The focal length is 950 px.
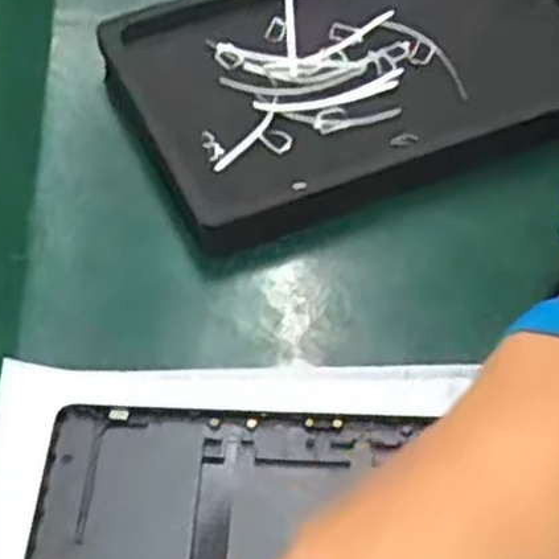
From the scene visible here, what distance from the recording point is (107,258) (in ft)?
1.40

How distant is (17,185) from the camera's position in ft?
1.49

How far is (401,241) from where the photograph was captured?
0.41m

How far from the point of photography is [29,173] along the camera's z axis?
18.12 inches

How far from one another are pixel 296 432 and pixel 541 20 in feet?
0.89

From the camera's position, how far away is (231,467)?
35.7cm

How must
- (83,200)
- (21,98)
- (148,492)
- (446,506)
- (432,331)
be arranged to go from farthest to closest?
1. (21,98)
2. (83,200)
3. (432,331)
4. (148,492)
5. (446,506)

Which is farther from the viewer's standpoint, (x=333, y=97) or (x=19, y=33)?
(x=19, y=33)

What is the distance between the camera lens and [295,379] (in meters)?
0.38

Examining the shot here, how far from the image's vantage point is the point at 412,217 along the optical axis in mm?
416

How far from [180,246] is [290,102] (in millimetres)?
92

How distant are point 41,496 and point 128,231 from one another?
0.14 meters

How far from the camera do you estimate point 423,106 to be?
1.503 feet

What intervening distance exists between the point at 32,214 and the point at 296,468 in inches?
6.93

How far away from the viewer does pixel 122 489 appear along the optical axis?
35.3cm

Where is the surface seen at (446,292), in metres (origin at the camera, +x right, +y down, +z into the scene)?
(0.071, 0.006, 0.403)

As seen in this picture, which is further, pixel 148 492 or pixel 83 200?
pixel 83 200

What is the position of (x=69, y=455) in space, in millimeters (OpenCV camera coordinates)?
(-79, 66, 359)

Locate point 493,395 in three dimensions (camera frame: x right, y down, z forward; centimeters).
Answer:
(6.4, 3.5, 28.0)

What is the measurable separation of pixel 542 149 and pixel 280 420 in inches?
7.08

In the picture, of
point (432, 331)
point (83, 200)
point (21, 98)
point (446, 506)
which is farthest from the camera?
point (21, 98)

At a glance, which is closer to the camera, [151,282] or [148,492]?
[148,492]

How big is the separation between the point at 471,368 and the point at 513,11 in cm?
22.0
